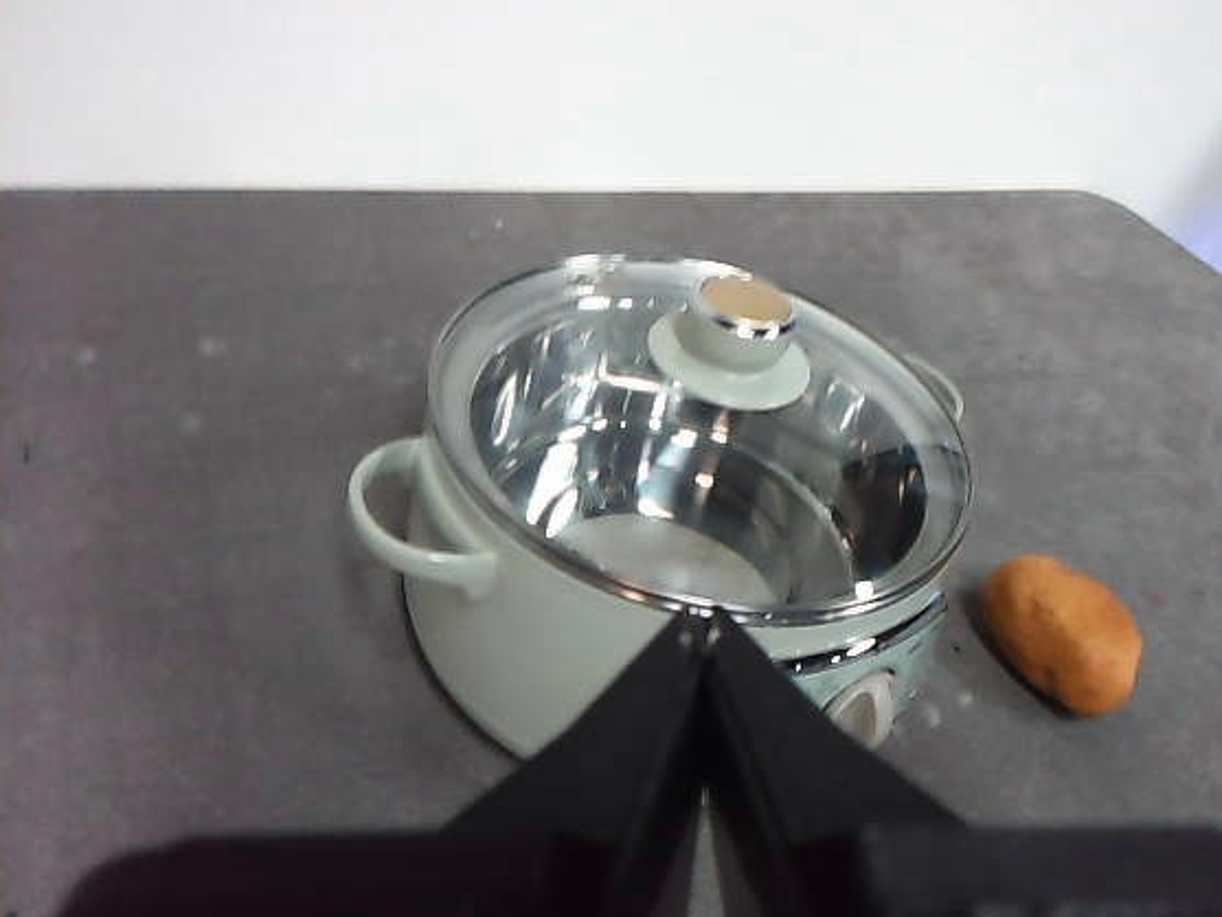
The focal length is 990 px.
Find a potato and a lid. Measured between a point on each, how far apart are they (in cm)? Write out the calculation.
Potato: pixel (1062, 628), depth ≈ 51.1 cm
Lid: pixel (764, 485), depth ≈ 53.5 cm
Difference in the image plane ≈ 16.7 cm
Depth difference = 53.5 − 51.1 = 2.4 cm
Distance = √(difference in the image plane² + depth difference²) = √(16.7² + 2.4²) = 16.9 cm
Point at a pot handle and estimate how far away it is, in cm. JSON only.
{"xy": [393, 459], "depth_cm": 39.4}
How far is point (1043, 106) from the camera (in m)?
1.06
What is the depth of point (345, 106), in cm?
75.5
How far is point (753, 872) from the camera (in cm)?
9.0
